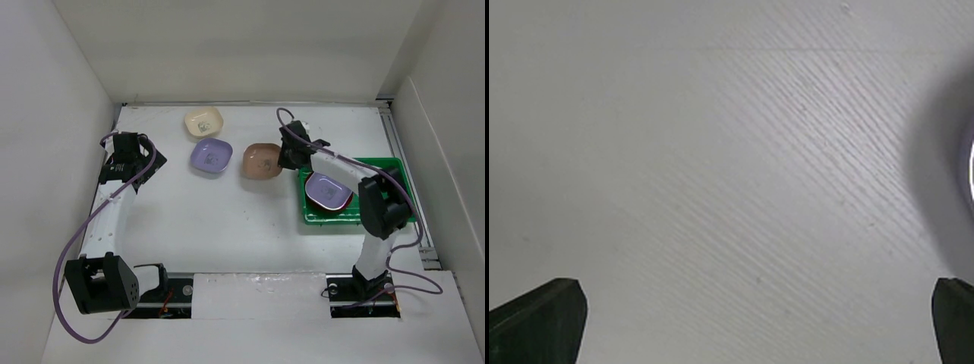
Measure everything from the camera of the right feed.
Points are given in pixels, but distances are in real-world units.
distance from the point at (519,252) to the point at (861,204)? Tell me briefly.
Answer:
It comes to 17.4 centimeters.
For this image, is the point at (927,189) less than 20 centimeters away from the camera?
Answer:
no
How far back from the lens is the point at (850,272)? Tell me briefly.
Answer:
I'd estimate 32.2 centimeters.
